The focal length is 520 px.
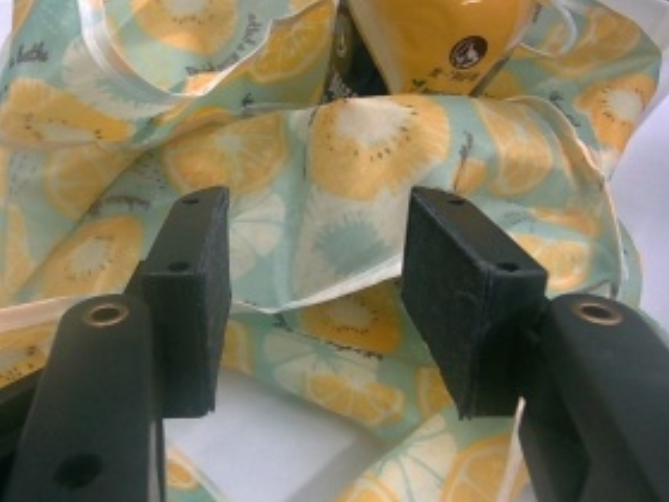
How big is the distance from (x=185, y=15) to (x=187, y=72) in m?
0.03

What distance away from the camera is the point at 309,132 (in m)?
0.15

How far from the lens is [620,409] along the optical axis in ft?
0.20

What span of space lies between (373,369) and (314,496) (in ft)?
0.15

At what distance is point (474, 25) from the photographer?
157mm

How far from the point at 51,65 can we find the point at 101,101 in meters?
0.02

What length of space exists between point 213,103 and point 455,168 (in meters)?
0.09

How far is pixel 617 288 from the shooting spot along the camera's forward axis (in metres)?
0.18

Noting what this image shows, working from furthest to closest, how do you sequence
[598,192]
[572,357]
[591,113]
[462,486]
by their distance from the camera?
[591,113], [598,192], [462,486], [572,357]

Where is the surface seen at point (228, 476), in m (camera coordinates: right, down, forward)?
(-0.035, 0.073, 0.165)

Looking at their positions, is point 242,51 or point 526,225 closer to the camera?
point 526,225

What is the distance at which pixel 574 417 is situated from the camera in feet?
0.22

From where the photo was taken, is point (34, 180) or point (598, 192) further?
point (598, 192)

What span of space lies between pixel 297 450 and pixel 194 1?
17.3 centimetres

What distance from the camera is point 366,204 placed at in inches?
5.49

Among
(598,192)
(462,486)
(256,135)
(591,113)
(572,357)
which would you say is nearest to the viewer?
(572,357)

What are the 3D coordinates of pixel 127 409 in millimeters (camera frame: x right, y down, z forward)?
(-24, 18, 57)

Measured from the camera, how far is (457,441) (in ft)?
0.50

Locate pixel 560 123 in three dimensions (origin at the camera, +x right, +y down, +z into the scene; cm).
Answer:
(8.5, -4.8, 20.4)

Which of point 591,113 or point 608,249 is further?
point 591,113

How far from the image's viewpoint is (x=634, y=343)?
0.07m

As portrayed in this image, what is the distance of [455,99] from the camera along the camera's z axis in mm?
156

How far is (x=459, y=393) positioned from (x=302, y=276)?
0.06 m
